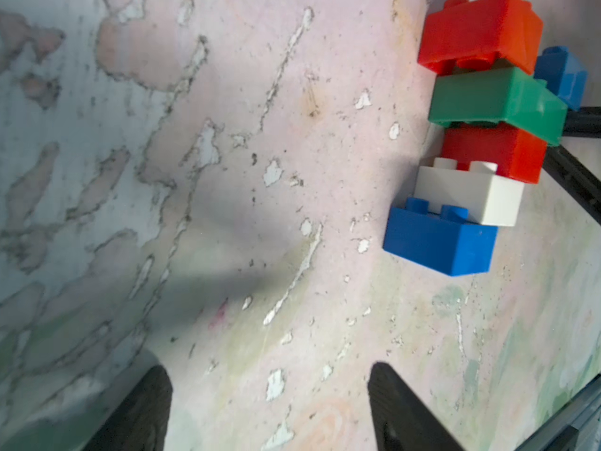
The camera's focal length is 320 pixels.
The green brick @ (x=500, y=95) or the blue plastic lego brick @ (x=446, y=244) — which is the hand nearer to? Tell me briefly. My pick is the blue plastic lego brick.
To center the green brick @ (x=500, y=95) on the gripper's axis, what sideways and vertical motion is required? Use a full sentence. It's 9.0 cm to the right and 6.3 cm up in the gripper's frame.
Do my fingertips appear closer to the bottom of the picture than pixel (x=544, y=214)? Yes.
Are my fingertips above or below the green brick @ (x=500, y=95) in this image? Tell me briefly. In the image, the fingertips are below the green brick @ (x=500, y=95).
